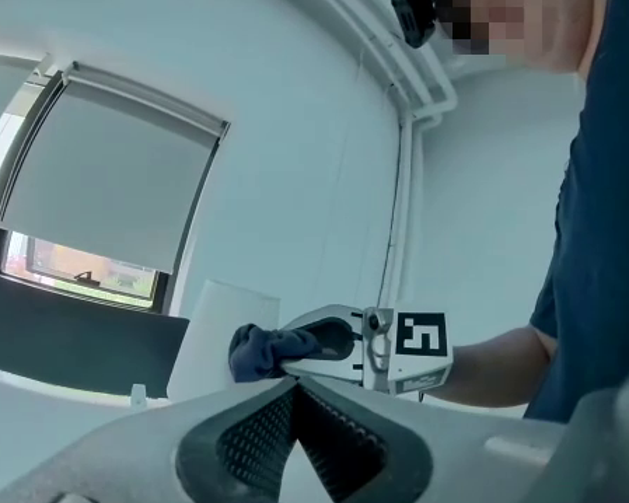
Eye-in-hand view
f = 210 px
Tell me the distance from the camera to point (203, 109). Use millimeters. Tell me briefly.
The distance from the camera to point (203, 109) is 744 mm.
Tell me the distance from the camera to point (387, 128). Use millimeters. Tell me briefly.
The distance from the camera to point (387, 128) is 1417 mm.
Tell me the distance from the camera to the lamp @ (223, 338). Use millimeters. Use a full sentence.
The distance from the camera to the lamp @ (223, 338) is 250 mm.
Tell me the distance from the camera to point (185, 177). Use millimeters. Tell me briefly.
The distance from the camera to point (185, 177) is 733 mm.
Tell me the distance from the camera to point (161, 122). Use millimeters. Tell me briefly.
The distance from the camera to point (161, 122) is 668 mm.
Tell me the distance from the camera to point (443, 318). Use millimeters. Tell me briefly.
The distance from the camera to point (443, 318) is 199 mm.
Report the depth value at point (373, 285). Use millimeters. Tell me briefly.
Looking through the camera, point (373, 285) is about 1187 mm away.
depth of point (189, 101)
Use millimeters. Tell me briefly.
Point (189, 101) sits 699 mm from the camera.
